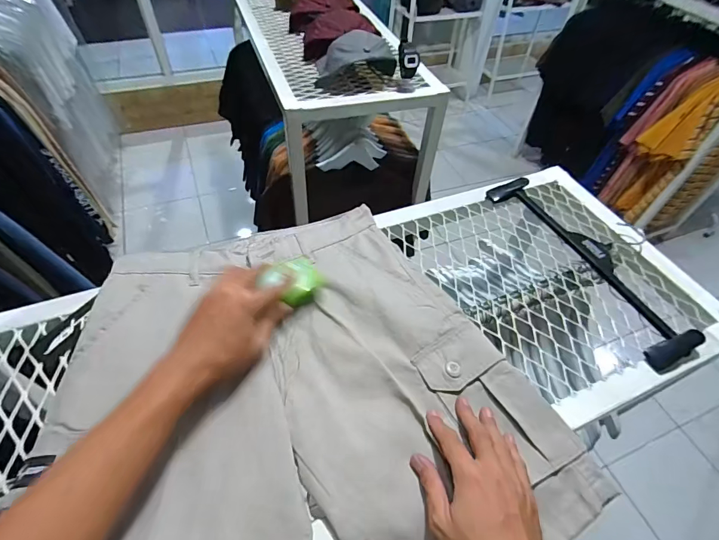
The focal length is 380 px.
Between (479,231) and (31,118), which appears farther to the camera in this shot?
(31,118)

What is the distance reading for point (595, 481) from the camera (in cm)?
37.9

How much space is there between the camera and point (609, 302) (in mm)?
542

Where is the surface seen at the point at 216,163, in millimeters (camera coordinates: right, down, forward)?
(-886, -660, 2378)

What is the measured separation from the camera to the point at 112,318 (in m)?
0.462

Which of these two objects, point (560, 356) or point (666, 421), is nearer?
point (560, 356)

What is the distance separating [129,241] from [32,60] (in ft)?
2.825

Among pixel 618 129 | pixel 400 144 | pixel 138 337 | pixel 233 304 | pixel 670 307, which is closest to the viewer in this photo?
pixel 233 304

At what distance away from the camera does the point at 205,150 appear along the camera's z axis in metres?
2.438

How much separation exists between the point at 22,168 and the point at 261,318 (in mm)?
1294

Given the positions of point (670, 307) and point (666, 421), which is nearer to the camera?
point (670, 307)

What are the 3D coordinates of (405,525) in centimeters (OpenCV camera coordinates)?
(4.4, 24.1, 36.2)

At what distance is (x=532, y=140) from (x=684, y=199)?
84.0cm

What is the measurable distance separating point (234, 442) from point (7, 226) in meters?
1.072

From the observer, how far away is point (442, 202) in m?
0.659

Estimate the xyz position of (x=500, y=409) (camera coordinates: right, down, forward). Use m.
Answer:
(0.156, 0.155, 0.427)

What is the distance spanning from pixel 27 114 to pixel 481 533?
1733 mm

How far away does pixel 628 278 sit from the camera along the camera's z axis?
569 millimetres

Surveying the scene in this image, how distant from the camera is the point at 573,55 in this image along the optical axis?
201.7 cm

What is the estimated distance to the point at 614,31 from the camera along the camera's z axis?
72.71 inches

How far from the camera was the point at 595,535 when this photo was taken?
1290 millimetres

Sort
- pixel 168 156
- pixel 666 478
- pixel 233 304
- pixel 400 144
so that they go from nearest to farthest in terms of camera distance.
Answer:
pixel 233 304
pixel 400 144
pixel 666 478
pixel 168 156

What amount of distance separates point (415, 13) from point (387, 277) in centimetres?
246.3
